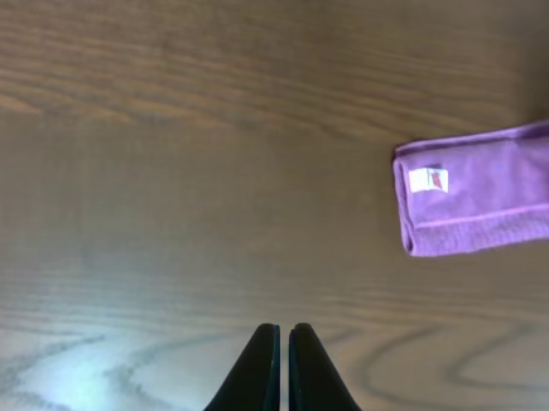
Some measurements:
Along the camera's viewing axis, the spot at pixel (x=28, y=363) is 33.3 cm out.
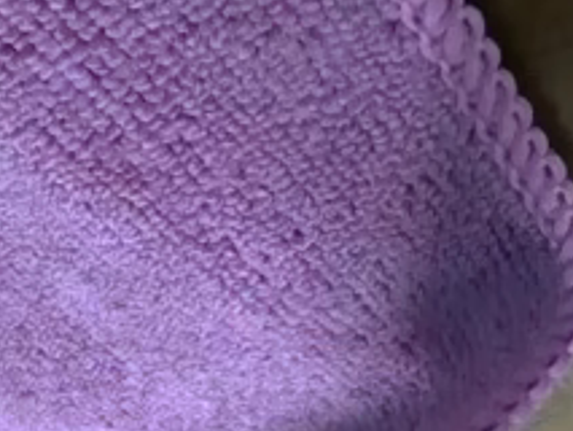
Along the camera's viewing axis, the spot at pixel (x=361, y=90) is 7.6 cm out.
